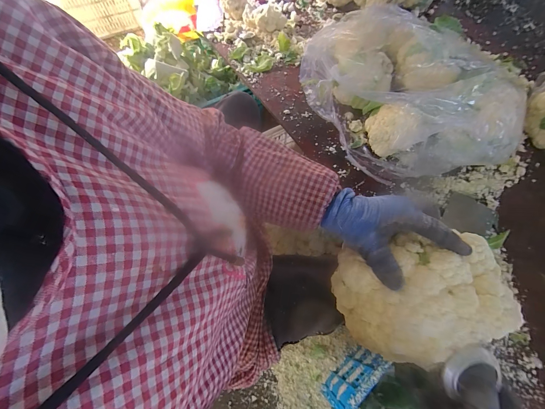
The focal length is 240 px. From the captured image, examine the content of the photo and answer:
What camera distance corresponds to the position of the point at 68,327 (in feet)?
0.372

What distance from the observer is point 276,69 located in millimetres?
769

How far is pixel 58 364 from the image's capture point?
0.110m

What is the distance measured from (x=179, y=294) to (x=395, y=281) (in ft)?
0.669

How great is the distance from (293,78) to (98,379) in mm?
803

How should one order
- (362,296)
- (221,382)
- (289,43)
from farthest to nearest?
(289,43)
(362,296)
(221,382)

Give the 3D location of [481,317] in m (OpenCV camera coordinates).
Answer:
(0.207, 0.112, 0.239)

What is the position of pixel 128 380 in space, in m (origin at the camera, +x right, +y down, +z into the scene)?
(-0.072, 0.088, 0.121)

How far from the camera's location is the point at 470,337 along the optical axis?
24.9 centimetres

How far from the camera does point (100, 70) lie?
0.167m

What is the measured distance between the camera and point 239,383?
16.28 inches

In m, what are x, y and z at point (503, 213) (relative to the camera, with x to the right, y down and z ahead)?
(0.546, 0.022, 0.572)

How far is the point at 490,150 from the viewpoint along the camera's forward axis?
1.525 ft

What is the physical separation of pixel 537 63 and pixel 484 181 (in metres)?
0.539

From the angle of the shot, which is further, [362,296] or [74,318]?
[362,296]

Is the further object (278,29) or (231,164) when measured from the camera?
(278,29)

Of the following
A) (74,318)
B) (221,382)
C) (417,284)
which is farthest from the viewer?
(417,284)

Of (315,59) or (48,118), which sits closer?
(48,118)

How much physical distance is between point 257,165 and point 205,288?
0.590 ft

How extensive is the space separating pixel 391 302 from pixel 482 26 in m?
1.151

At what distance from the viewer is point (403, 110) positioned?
19.87 inches

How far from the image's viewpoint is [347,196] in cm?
29.2

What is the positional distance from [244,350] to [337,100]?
63.8cm
